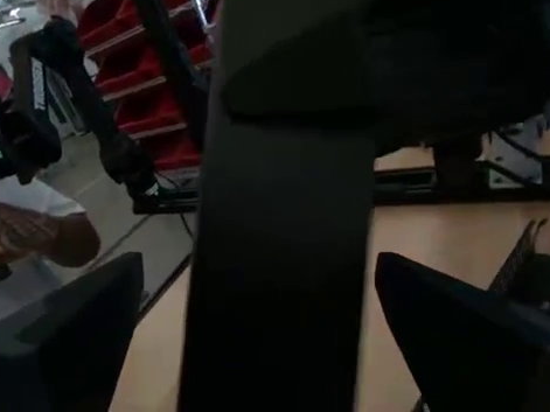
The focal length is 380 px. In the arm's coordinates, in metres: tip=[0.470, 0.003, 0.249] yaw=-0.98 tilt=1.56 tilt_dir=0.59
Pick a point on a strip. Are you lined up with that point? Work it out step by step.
Strip: pixel (273, 225)
Going straight down, the gripper lands at: (265, 268)
Gap right in the picture ≈ 0.005 m
Gap up in the picture ≈ -0.001 m
Picture right, in the arm's axes = (cos(yaw), sin(yaw)) = (cos(-0.98), sin(-0.98)) = (0.557, -0.830)
Picture up, in the arm's axes = (-sin(yaw), cos(yaw)) = (0.830, 0.557)
Move = gap right · picture right + gap up · picture up = 0.005 · (0.557, -0.830) + (-0.001) · (0.830, 0.557) = (0.002, -0.005) m
New position = tip + move = (0.470, 0.003) + (0.002, -0.005) = (0.472, -0.002) m
Length of the move = √(0.002² + (-0.005)²) = 0.005 m
Lined up (within 0.02 m)? 0.005 < 0.02, so yes
